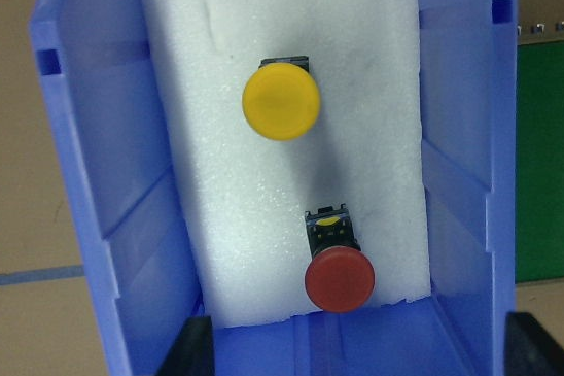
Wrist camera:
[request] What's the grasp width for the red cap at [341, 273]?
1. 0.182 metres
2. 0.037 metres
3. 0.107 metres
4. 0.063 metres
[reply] 2
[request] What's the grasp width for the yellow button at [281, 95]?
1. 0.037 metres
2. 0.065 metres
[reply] 1
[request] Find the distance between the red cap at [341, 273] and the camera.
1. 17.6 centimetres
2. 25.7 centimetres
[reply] 2
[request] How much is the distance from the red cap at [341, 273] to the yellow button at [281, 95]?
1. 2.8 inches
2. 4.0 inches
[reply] 2
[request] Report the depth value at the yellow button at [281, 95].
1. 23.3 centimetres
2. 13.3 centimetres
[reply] 1
